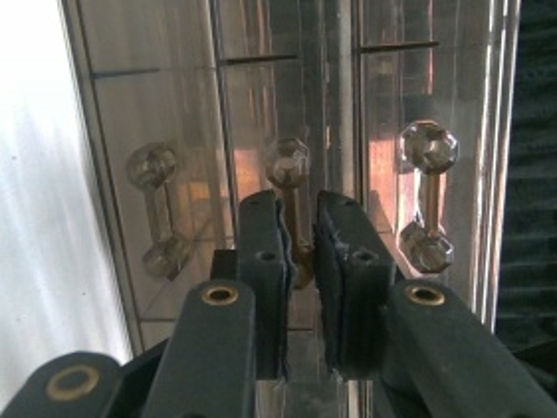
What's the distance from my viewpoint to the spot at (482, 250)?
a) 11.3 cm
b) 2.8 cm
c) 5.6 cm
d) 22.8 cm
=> a) 11.3 cm
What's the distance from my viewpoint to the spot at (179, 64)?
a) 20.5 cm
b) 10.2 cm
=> b) 10.2 cm
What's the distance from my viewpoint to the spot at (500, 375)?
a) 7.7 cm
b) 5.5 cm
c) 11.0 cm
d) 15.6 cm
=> b) 5.5 cm
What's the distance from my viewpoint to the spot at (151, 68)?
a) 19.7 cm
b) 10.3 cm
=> b) 10.3 cm
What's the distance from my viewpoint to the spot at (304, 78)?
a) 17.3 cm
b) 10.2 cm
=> b) 10.2 cm
